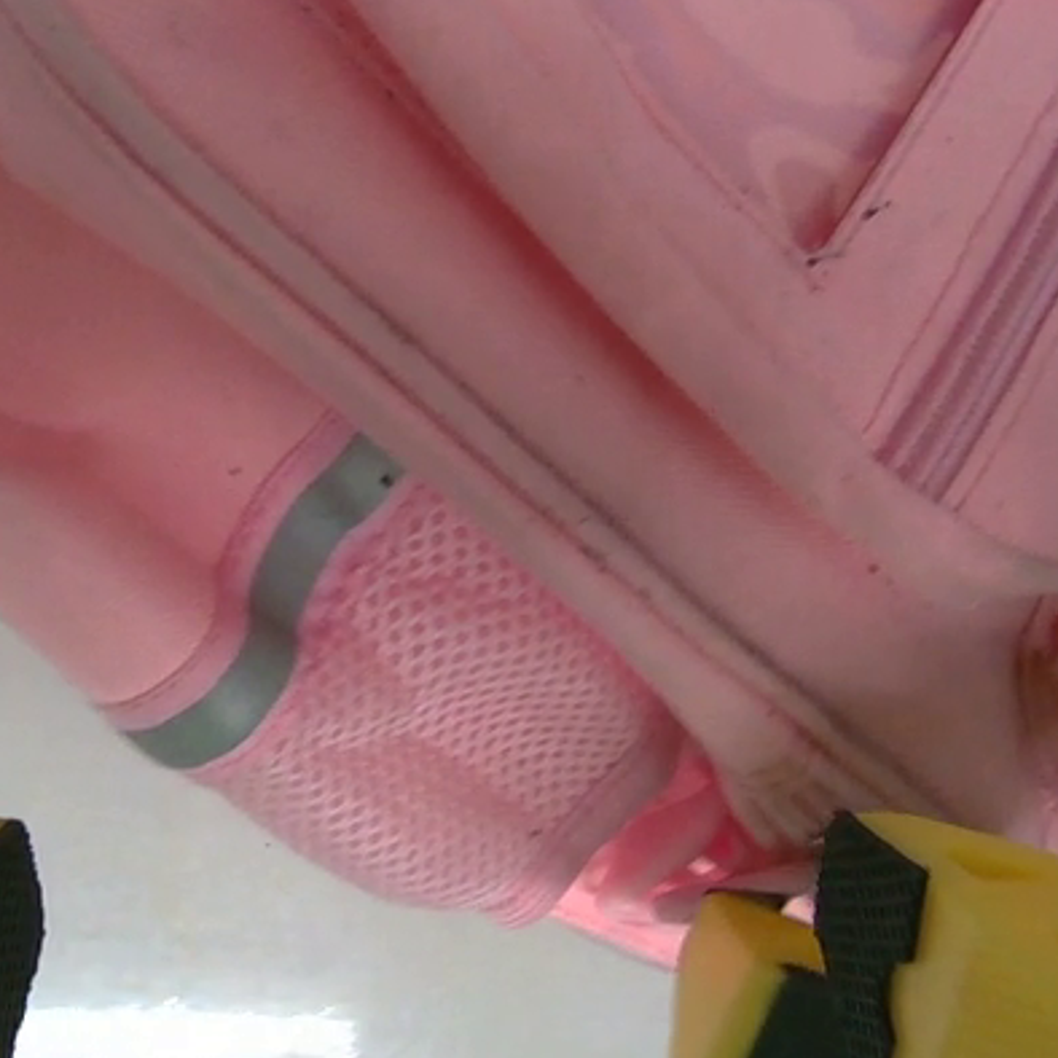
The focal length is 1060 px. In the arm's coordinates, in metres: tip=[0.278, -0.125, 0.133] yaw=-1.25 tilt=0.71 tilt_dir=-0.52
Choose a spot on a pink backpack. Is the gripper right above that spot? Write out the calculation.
Pink backpack: pixel (581, 350)
Going straight down, the gripper lands at: (170, 705)
Gap right in the image ≈ 0.054 m
Gap up in the image ≈ 0.051 m
Image right, in the arm's axes = (cos(yaw), sin(yaw)) = (cos(-1.25), sin(-1.25)) = (0.315, -0.949)
Image up, in the arm's axes = (-sin(yaw), cos(yaw)) = (0.949, 0.315)
Move = gap right × image right + gap up × image up = 0.054 × (0.315, -0.949) + 0.051 × (0.949, 0.315) = (0.065, -0.035) m
Goal = tip + move = (0.278, -0.125) + (0.065, -0.035) = (0.343, -0.160) m
Distance to move = √(0.065² + (-0.035)²) = 0.074 m
Lined up (within 0.02 m)? 0.074 ≥ 0.02, so no
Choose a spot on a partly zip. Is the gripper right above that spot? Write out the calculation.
Partly zip: pixel (938, 430)
Going straight down, the gripper lands at: (170, 705)
Gap right in the image ≈ 0.128 m
Gap up in the image ≈ 0.039 m
Image right, in the arm's axes = (cos(yaw), sin(yaw)) = (cos(-1.25), sin(-1.25)) = (0.315, -0.949)
Image up, in the arm's axes = (-sin(yaw), cos(yaw)) = (0.949, 0.315)
Move = gap right × image right + gap up × image up = 0.128 × (0.315, -0.949) + 0.039 × (0.949, 0.315) = (0.077, -0.109) m
Goal = tip + move = (0.278, -0.125) + (0.077, -0.109) = (0.355, -0.234) m
Distance to move = √(0.077² + (-0.109)²) = 0.133 m
Lined up (within 0.02 m)? 0.133 ≥ 0.02, so no
